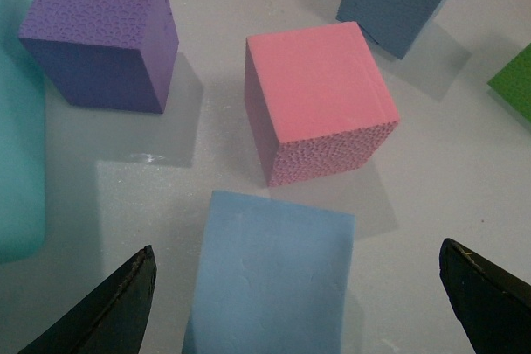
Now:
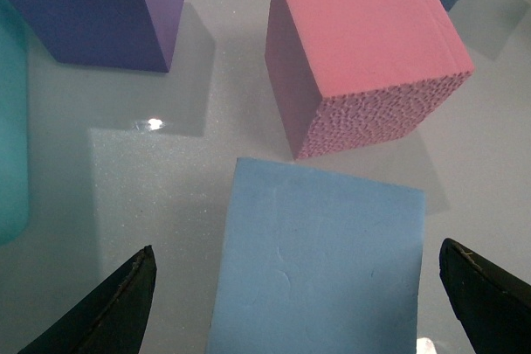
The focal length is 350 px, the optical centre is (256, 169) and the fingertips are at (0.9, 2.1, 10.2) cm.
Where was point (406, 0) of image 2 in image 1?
[348, 64]
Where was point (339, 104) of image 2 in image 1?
[294, 147]
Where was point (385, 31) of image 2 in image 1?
[331, 90]
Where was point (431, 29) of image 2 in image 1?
[367, 87]
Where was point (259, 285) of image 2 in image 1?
[226, 287]
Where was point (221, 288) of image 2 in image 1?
[197, 289]
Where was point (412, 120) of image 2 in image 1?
[361, 155]
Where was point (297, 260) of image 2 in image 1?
[255, 268]
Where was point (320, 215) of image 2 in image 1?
[274, 234]
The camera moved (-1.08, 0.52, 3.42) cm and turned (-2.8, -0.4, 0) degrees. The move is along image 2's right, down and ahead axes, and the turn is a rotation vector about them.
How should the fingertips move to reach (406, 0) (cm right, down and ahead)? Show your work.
Match in image 1: (348, 64)
Lens distortion: small
Without the rotation = (348, 64) rotated by (2.8, 0.4, 0) degrees = (352, 45)
Parallax in x = 352 − 406 = -54 px
Pixels from centre = 352 − 256 = 96 px
Depth = (focal length × move right − pixels from centre × move ahead) / parallax = (350 × (-1.08) − 96 × 3.42) / (-54) = (-378 − 328.32) / (-54) = -706.32 / (-54) = 13.1 cm
Right of the camera = (x − centre x) × depth / focal length = (406 − 256) × 13.1 / 350 = 5.6 cm
Down from the camera = (y − centre y) × depth / focal length = (0 − 169) × 13.1 / 350 = -6.3 cm
Offset = (right, down, depth) − fingertips = (5.6, -6.3, 13.1) − (0.9, 2.1, 10.2) = (4.7, -8.4, 2.9) cm
Between the fingers? no
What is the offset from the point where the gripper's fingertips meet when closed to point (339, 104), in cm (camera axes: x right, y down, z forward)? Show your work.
Match in image 1: (294, 147)
Lens distortion: small
Without the rotation = (294, 147) rotated by (2.8, 0.4, 0) degrees = (297, 130)
Parallax in x = 297 − 339 = -42 px
Pixels from centre = 297 − 256 = 41 px
Depth = (focal length × move right − pixels from centre × move ahead) / parallax = (350 × (-1.08) − 41 × 3.42) / (-42) = (-378 − 140.22) / (-42) = -518.22 / (-42) = 12.3 cm
Right of the camera = (x − centre x) × depth / focal length = (339 − 256) × 12.3 / 350 = 2.9 cm
Down from the camera = (y − centre y) × depth / focal length = (104 − 169) × 12.3 / 350 = -2.3 cm
Offset = (right, down, depth) − fingertips = (2.9, -2.3, 12.3) − (0.9, 2.1, 10.2) = (2.0, -4.4, 2.1) cm
Between the fingers? no
